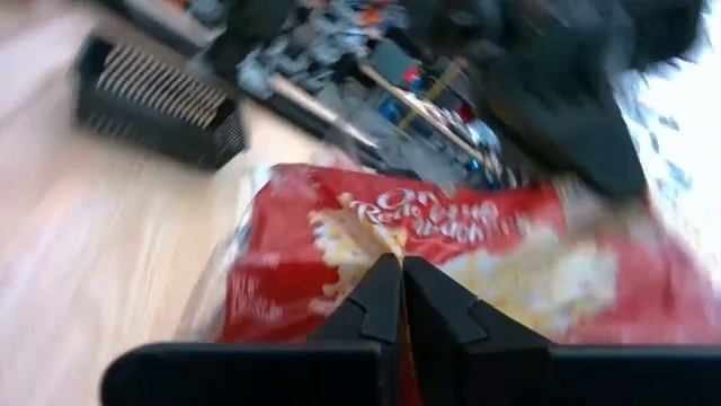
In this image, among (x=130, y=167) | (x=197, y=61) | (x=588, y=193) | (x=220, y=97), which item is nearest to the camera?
(x=588, y=193)

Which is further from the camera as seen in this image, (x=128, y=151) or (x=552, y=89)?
(x=128, y=151)

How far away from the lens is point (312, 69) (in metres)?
2.283

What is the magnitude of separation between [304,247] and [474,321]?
5.9cm

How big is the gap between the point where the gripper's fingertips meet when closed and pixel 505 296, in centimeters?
3.5

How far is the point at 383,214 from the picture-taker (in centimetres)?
11.9

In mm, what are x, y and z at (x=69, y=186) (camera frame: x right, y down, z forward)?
(-228, -14, 280)

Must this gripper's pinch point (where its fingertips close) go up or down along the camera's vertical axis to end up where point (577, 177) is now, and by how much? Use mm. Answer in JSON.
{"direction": "up", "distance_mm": 30}

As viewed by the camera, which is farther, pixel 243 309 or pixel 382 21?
pixel 382 21

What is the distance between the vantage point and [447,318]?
0.216ft

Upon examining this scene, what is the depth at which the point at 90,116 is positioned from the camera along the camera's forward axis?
1.002ft

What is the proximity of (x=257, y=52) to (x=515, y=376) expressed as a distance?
642 mm

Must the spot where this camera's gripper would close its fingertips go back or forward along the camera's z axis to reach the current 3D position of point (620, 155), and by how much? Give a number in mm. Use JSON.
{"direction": "forward", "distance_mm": 36}

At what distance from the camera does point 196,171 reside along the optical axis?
1.267 feet

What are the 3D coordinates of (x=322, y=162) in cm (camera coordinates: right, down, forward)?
(-6.5, -6.9, 60.0)

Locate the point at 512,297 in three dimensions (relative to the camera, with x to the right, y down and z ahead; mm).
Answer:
(46, 29, 113)

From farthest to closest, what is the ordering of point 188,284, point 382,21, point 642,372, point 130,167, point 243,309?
1. point 382,21
2. point 130,167
3. point 188,284
4. point 243,309
5. point 642,372

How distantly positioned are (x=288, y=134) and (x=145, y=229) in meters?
0.336

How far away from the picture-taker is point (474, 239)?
4.74 inches

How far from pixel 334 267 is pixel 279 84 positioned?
66.2 centimetres

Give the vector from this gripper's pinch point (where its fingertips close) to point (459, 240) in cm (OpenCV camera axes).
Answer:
(2.1, -0.7, 1.0)

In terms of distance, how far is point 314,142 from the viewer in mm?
642

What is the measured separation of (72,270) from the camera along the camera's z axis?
0.239 m

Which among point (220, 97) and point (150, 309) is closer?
point (150, 309)

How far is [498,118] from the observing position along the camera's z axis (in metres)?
0.168

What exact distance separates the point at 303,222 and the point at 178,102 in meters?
0.381

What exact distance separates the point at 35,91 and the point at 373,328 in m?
0.418
